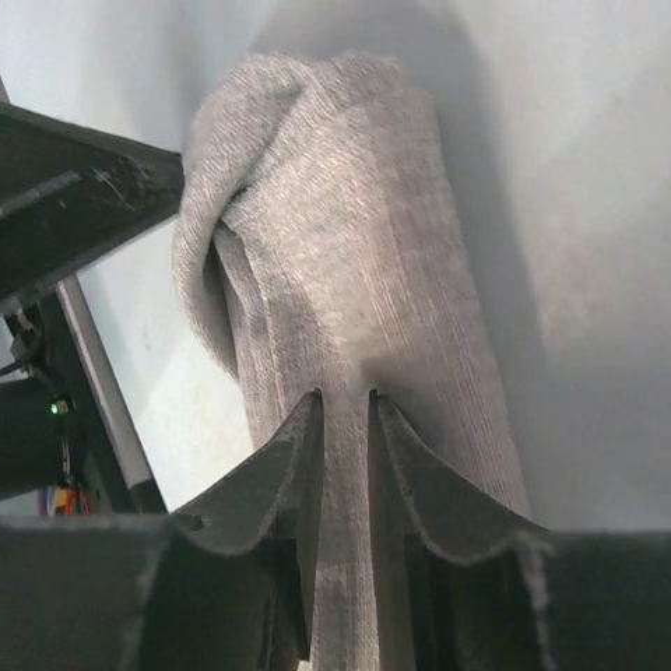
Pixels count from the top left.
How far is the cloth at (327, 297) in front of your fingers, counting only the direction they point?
0.014 m
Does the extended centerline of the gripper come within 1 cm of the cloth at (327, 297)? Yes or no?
no
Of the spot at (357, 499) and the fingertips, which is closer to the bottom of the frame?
the spot at (357, 499)
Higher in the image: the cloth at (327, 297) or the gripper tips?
the cloth at (327, 297)
